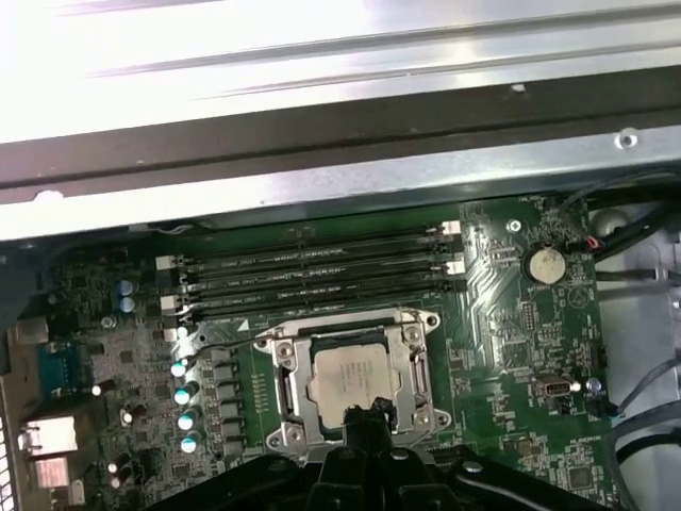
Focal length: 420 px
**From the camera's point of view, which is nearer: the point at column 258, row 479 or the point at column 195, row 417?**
The point at column 258, row 479

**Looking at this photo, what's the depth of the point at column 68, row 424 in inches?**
8.0 inches

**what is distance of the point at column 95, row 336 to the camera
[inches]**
9.2 inches

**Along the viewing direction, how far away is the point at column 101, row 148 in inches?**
3.2 inches

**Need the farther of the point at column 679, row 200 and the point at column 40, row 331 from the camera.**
The point at column 679, row 200

